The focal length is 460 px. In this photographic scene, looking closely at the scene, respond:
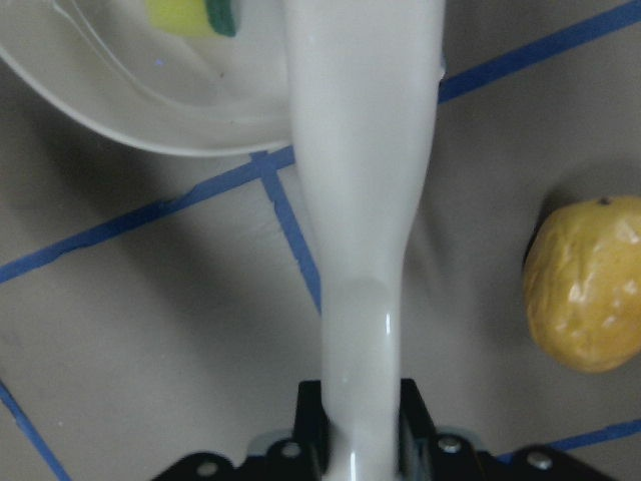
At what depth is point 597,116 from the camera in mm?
229

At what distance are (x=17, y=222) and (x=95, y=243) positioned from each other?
49 millimetres

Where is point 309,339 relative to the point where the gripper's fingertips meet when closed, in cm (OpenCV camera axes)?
(-2.1, 0.3, 12.5)

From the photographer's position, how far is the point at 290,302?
0.277 meters

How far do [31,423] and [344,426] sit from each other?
30.1 centimetres

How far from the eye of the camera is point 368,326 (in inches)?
4.83

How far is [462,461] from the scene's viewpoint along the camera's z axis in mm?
107

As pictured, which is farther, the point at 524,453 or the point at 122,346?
the point at 122,346

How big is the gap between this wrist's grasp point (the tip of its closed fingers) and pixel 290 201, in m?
0.129

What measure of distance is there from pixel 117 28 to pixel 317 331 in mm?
194

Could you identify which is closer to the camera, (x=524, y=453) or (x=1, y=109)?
(x=524, y=453)

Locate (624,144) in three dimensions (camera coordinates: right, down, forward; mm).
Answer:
(151, -47, 233)

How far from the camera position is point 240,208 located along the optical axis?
0.260m

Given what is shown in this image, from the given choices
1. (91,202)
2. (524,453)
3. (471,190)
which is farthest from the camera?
(91,202)

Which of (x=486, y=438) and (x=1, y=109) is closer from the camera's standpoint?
(x=1, y=109)

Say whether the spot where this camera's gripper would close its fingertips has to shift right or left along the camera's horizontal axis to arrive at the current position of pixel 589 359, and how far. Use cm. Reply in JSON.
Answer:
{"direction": "right", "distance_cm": 11.7}

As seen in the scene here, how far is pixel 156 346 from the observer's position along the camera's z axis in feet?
0.968

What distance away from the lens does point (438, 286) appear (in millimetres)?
267

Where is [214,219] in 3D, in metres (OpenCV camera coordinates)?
(-0.064, -0.010, 0.264)

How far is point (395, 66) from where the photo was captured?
0.110 meters

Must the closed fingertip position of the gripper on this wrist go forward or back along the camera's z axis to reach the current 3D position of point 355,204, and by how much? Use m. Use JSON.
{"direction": "back", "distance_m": 0.043}

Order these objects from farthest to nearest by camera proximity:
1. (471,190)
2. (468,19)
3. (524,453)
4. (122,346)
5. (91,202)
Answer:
(122,346), (91,202), (471,190), (468,19), (524,453)

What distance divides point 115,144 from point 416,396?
0.207 metres

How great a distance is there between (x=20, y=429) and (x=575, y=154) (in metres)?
0.400

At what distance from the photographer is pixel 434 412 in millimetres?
296

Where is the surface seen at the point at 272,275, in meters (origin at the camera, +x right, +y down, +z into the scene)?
(-0.032, 0.022, 0.272)

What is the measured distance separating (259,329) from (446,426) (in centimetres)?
13.6
